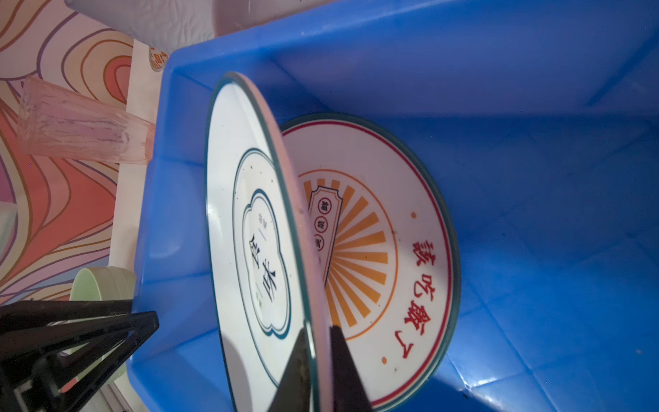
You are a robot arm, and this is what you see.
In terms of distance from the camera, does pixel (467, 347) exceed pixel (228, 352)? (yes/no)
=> no
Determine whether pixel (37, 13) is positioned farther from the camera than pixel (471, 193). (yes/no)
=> yes
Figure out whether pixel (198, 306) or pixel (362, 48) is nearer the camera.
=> pixel (362, 48)
